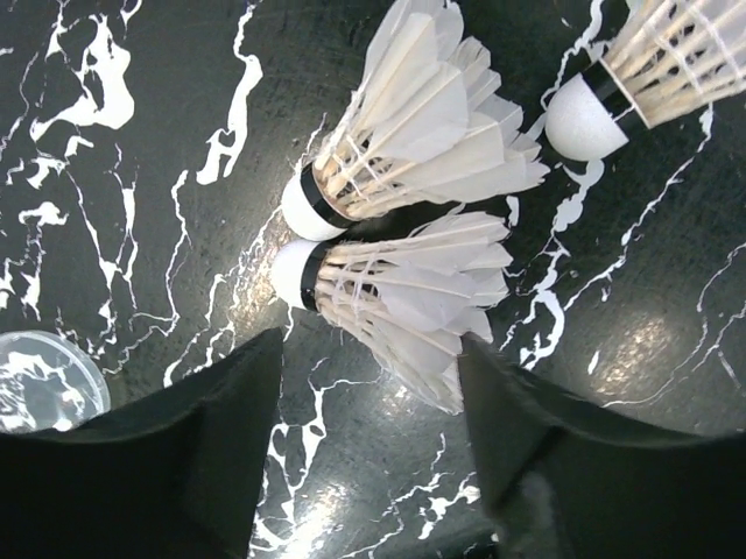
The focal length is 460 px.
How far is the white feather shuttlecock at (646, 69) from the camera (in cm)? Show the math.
Actual size ≈ 3.0 cm
Endpoints: (625, 24), (670, 119)
Size in pixels = √((670 - 625)² + (119 - 24)²) = 105 px
Depth = focal length × actual size / size in pixels = 460 × 3.0 / 105 = 13.1 cm
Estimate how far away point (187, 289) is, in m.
0.196
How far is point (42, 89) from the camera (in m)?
0.180
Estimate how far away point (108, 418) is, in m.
0.077
